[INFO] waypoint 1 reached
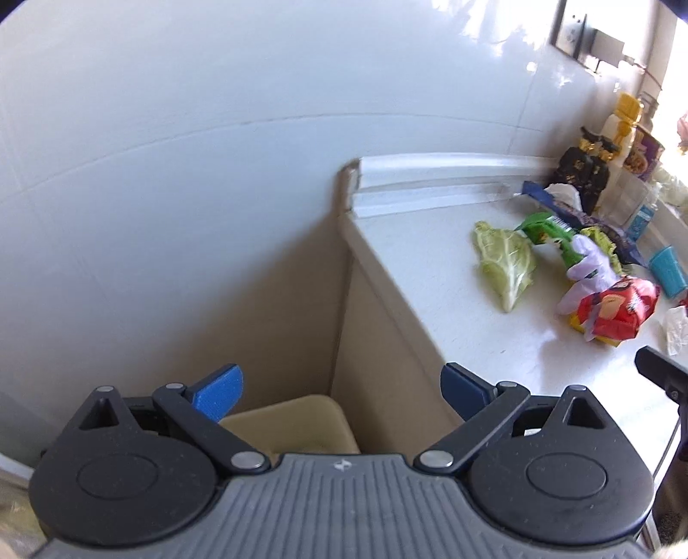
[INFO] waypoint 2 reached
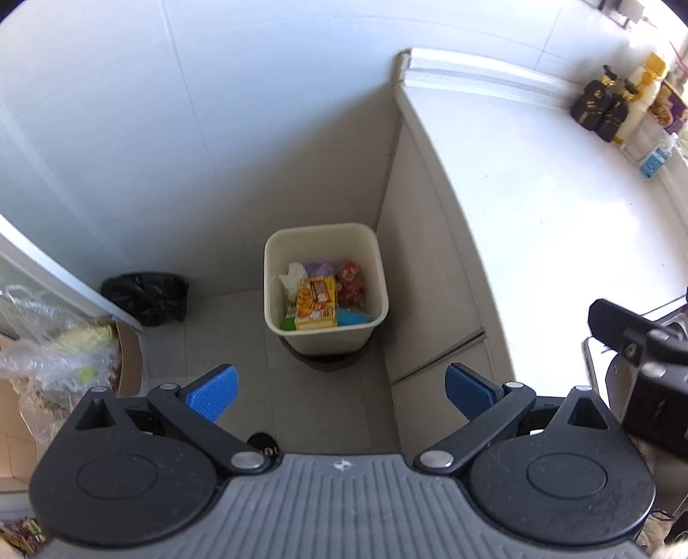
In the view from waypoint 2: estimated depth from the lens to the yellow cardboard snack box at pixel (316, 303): 62 cm
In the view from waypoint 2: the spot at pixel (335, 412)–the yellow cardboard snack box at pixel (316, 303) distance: 44 cm
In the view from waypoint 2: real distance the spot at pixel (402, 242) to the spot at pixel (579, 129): 47 cm
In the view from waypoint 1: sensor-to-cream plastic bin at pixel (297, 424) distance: 52 cm
